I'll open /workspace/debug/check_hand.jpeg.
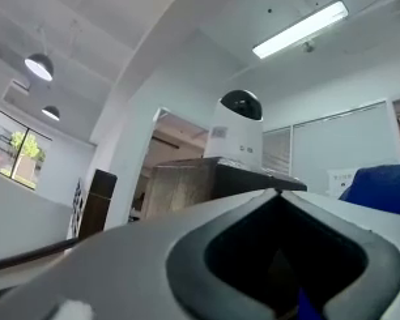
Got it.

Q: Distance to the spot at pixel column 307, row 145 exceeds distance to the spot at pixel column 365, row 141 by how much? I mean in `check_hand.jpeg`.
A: About 65 cm
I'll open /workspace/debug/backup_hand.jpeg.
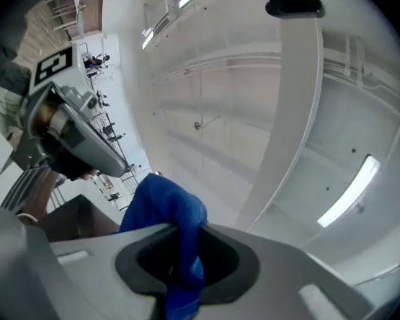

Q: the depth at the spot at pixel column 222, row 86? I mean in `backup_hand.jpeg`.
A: About 215 cm
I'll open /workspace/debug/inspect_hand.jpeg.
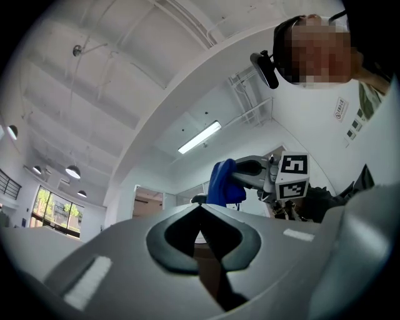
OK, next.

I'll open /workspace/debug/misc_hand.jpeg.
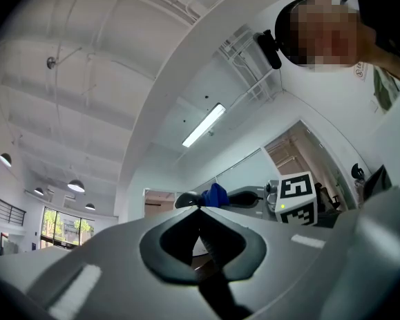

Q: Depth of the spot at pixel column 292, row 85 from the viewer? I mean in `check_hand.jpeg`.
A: About 266 cm
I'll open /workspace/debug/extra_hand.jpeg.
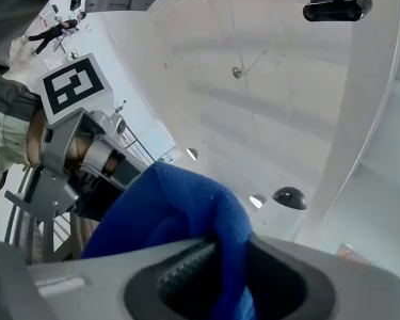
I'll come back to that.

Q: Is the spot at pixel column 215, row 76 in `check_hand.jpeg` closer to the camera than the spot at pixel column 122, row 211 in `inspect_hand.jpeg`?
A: No
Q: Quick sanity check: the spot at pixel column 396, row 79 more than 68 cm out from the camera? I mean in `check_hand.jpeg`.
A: Yes
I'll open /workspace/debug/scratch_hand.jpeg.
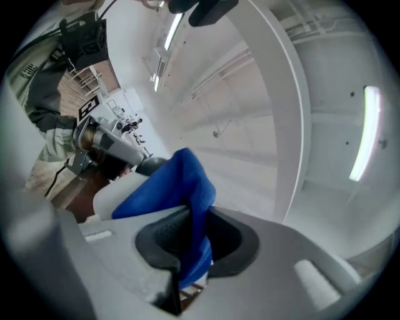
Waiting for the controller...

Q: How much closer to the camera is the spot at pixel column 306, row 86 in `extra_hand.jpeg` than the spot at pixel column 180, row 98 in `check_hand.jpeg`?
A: 124 cm
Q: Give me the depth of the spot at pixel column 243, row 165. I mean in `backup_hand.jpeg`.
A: About 249 cm
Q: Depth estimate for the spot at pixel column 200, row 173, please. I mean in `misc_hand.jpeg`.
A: About 318 cm
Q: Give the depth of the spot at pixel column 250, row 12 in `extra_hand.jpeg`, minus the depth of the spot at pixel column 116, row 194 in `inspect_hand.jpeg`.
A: -32 cm
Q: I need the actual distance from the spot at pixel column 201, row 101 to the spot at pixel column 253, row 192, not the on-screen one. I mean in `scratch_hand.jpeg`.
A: About 352 cm
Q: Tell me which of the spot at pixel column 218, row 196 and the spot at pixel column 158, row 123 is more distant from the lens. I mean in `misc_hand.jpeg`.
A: The spot at pixel column 158, row 123
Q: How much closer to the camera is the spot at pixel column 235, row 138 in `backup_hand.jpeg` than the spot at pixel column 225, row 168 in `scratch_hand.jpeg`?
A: 104 cm
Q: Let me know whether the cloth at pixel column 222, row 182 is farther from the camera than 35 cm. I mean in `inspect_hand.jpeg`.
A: No
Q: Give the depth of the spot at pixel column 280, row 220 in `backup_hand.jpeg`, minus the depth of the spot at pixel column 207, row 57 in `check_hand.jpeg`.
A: -97 cm
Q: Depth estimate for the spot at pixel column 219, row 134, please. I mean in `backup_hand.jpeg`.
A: About 266 cm
